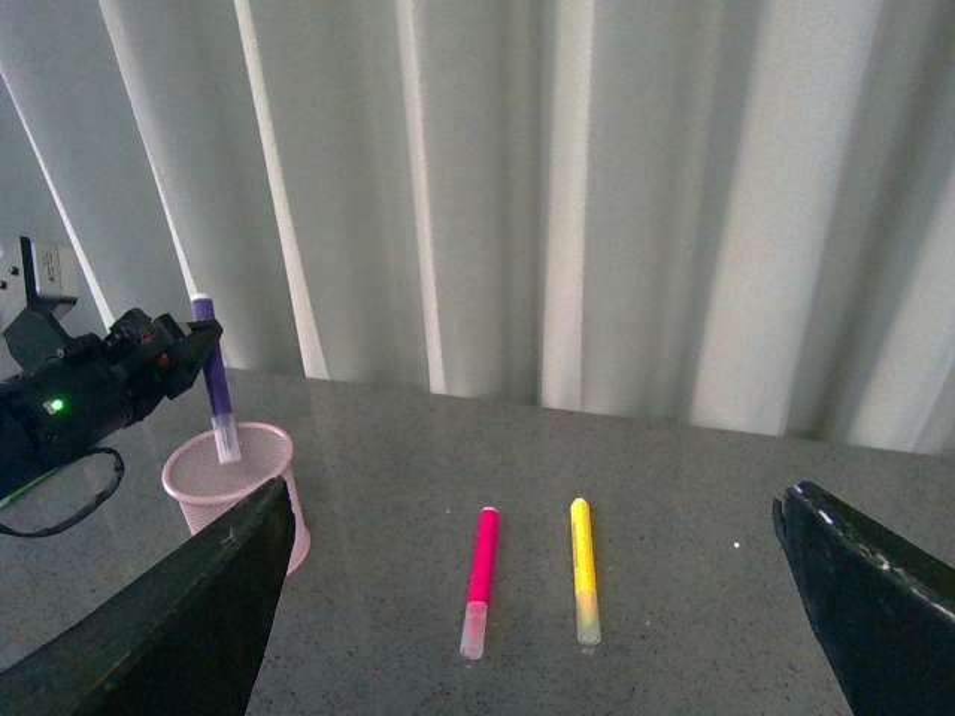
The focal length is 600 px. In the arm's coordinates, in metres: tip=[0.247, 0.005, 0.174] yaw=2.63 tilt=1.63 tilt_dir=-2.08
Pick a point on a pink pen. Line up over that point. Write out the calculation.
Pink pen: at (485, 540)
Where the gripper would land: below the image
Error right in the image: about -0.010 m
Error up in the image: about 0.280 m
Image right, in the arm's axes = (cos(yaw), sin(yaw)) = (cos(2.63), sin(2.63)) = (-0.872, 0.490)
Image up, in the arm's axes = (-sin(yaw), cos(yaw)) = (-0.490, -0.872)
Move = error right * image right + error up * image up = -0.010 * (-0.872, 0.490) + 0.280 * (-0.490, -0.872) = (-0.128, -0.249) m
Target = tip + move = (0.247, 0.005) + (-0.128, -0.249) = (0.119, -0.244) m
Length of the move = sqrt((-0.128)^2 + (-0.249)^2) = 0.280 m
Already lined up (within 0.02 m)? 0.280 >= 0.02, so no
